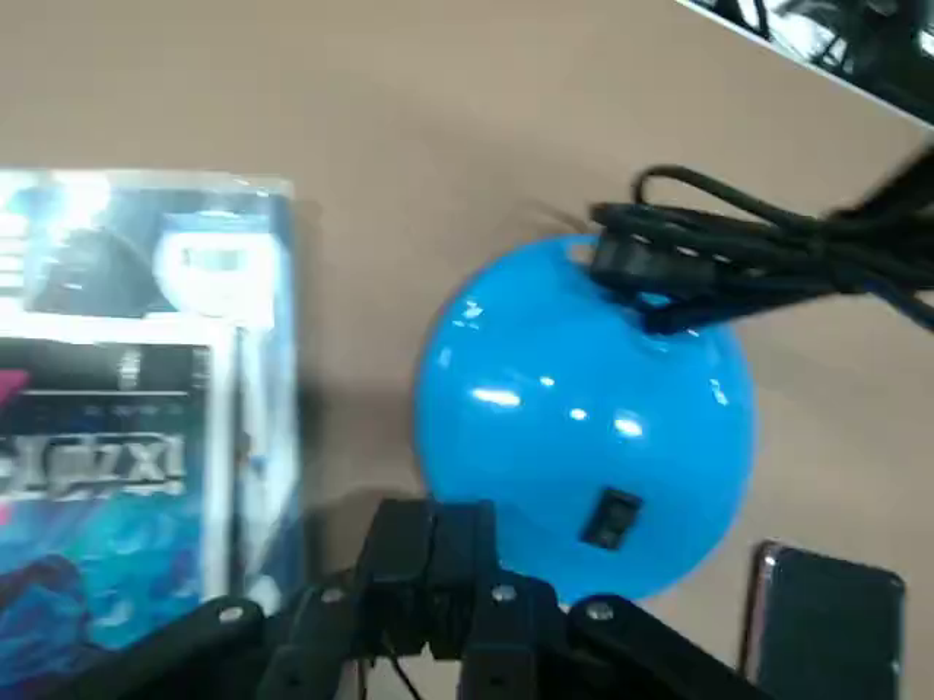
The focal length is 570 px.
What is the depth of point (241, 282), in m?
0.179
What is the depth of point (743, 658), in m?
0.224
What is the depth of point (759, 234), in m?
0.144
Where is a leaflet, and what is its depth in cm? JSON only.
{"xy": [117, 495], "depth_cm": 15.8}
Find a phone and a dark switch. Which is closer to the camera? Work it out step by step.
Phone: at (823, 629), depth ≈ 22.9 cm
Dark switch: at (610, 518), depth ≈ 17.9 cm
Depths: 17.9 < 22.9
Closer to the camera: dark switch
